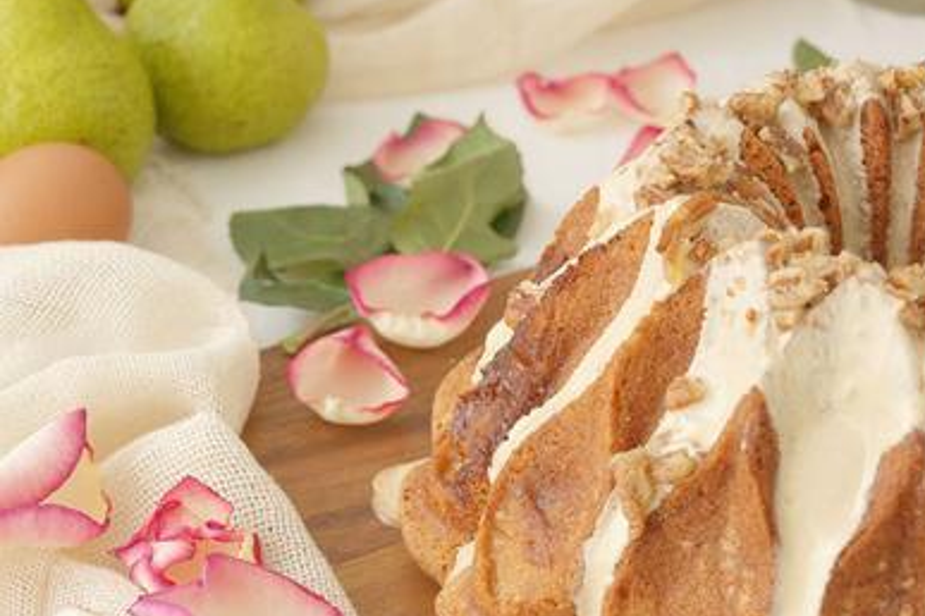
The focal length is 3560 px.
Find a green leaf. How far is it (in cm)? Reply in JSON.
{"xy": [309, 237], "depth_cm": 108.9}
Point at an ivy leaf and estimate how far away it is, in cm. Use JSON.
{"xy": [464, 199], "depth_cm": 110.2}
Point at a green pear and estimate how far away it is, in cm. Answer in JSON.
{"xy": [228, 41], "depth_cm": 115.2}
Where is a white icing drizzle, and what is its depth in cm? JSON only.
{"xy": [821, 493], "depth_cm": 86.2}
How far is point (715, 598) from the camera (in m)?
0.87
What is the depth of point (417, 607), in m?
0.94
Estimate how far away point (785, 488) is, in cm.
86.4
